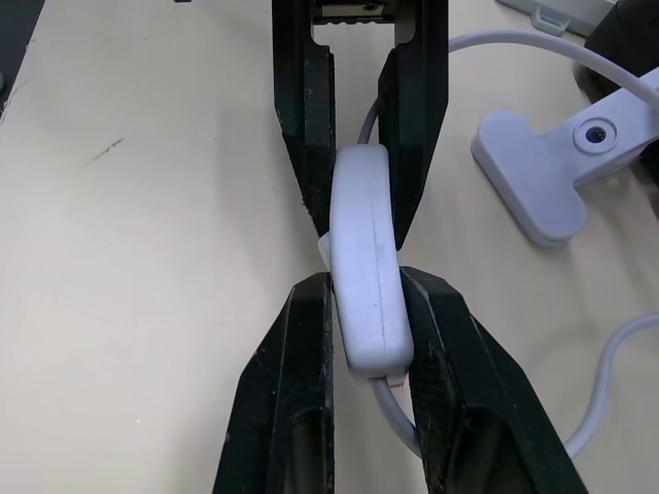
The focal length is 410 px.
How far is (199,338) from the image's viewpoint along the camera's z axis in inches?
5.81

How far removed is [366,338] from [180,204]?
4.56 inches

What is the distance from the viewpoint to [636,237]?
0.213 metres

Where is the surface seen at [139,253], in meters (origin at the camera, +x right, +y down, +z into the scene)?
(-0.071, 0.003, 0.155)

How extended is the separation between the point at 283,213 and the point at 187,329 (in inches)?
2.41

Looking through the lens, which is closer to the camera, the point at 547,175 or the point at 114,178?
the point at 114,178

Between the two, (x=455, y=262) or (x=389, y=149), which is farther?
(x=455, y=262)

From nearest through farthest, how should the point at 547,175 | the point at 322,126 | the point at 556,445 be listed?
the point at 556,445, the point at 322,126, the point at 547,175

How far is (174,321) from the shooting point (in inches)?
5.82

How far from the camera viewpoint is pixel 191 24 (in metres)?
0.204

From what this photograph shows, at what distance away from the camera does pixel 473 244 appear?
0.626ft

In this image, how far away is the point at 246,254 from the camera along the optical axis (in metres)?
0.164

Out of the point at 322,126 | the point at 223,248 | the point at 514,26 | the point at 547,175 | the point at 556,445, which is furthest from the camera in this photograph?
the point at 514,26

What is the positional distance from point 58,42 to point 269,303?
0.156 m

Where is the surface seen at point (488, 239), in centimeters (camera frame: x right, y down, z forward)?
(7.9, -0.4, 19.4)

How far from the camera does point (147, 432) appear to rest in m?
0.132

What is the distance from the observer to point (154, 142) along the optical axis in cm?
17.5

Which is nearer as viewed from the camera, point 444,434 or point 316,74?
point 444,434

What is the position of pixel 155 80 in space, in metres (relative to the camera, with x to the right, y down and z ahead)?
(-0.078, -0.077, 0.187)

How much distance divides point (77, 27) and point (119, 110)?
0.053 metres

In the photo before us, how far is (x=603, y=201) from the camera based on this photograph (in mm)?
218

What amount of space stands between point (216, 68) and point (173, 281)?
109mm
